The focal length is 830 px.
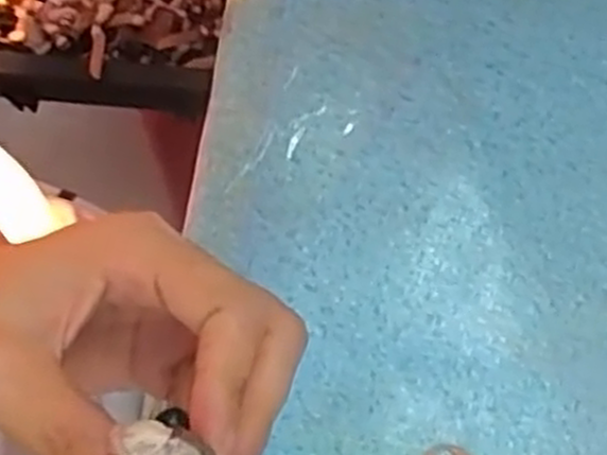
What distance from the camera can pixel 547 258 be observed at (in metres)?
0.327

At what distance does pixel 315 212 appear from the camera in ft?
1.121

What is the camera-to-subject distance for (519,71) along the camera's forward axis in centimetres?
35.2

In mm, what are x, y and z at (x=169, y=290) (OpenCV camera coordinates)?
(-34, 16, 222)

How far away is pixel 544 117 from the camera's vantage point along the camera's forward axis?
345 mm

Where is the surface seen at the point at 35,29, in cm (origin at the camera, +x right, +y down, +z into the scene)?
(-19.3, -14.6, 64.7)

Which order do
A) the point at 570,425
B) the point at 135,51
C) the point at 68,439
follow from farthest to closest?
the point at 135,51 > the point at 570,425 > the point at 68,439

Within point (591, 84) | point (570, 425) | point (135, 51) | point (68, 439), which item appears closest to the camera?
point (68, 439)

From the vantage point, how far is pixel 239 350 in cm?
21.2

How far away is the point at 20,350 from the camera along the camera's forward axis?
22.4 cm

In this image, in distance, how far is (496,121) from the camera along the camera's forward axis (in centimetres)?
34.5

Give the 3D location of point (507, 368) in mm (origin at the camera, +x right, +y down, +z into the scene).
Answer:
(80, 55, 317)

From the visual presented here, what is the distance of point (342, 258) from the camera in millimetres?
334

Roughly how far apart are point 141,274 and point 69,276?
0.063ft

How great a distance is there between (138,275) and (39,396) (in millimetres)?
37

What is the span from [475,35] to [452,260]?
0.104 meters

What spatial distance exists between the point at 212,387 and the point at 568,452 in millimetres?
164

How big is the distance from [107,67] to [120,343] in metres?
0.391

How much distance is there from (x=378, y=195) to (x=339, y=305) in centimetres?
4.8

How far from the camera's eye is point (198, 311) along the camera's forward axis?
0.217 m

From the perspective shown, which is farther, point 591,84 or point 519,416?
point 591,84

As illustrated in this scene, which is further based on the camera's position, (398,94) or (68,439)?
(398,94)

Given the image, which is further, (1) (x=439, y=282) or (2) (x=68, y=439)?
(1) (x=439, y=282)
